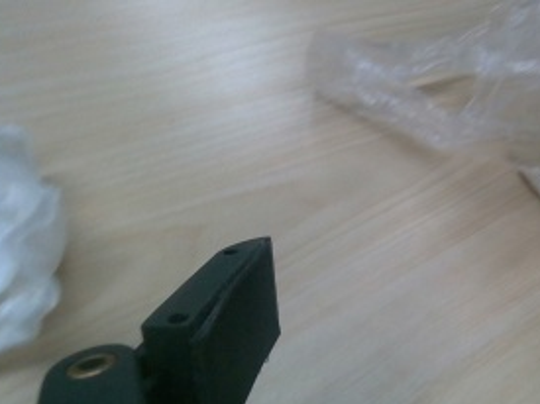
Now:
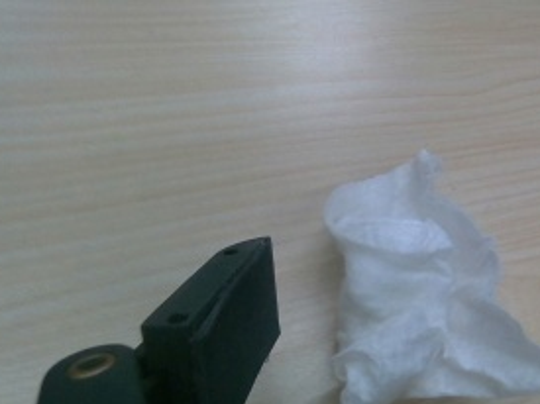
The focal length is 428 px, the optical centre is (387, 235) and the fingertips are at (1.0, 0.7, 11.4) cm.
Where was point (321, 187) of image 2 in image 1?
out of view
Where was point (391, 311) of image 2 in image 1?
out of view
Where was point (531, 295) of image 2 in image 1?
[173, 244]
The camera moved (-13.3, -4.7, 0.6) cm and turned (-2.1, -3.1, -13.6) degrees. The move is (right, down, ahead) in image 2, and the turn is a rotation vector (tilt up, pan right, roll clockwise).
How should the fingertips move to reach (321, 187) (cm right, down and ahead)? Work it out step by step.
In image 1: out of view, so can't triangulate
Depth by eye ≈ 17.3 cm
Right of the camera = (x - centre x) × depth / focal length = (321 - 387) × 17.3 / 428 = -2.7 cm
Down from the camera = (y - centre y) × depth / focal length = (187 - 235) × 17.3 / 428 = -1.9 cm
From the fingertips = (right, down, depth) - fingertips = (-2.7, -1.9, 17.3) - (1.0, 0.7, 11.4) = (-3.7, -2.6, 5.9) cm
If I closed now, would that point be between the fingertips? no
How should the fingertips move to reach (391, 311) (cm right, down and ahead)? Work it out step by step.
In image 1: out of view, so can't triangulate
Depth by eye ≈ 11.6 cm
Right of the camera = (x - centre x) × depth / focal length = (391 - 387) × 11.6 / 428 = 0.1 cm
Down from the camera = (y - centre y) × depth / focal length = (311 - 235) × 11.6 / 428 = 2.1 cm
From the fingertips = (right, down, depth) - fingertips = (0.1, 2.1, 11.6) - (1.0, 0.7, 11.4) = (-0.9, 1.4, 0.2) cm
If I closed now, would that point be between the fingertips? maybe
